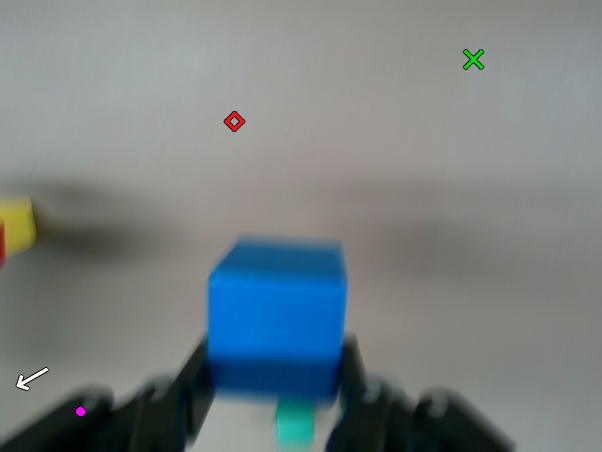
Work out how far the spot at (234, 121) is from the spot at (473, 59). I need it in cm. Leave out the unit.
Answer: 27.0
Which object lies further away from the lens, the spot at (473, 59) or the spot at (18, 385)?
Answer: spot at (18, 385)
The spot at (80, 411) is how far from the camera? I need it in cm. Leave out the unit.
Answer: 10.1
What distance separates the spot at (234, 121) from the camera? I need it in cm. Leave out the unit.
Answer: 41.5
